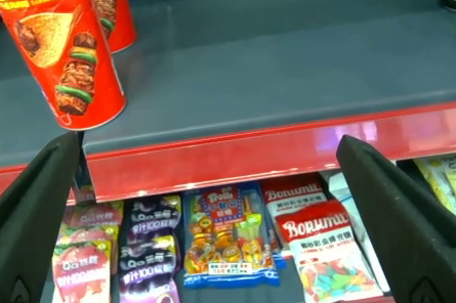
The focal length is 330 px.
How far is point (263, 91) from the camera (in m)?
0.280
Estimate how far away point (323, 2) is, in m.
0.393
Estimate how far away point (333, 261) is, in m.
0.558
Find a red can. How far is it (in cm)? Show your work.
Pixel: (68, 41)
Edge pixels: (24, 55), (97, 17)
Size in pixels = sqrt((97 - 24)**2 + (55 - 17)**2) = 82 px
Real size ~ 5.8 cm
Depth = focal length * real size / size in pixels = 330 * 5.8 / 82 = 23.3 cm
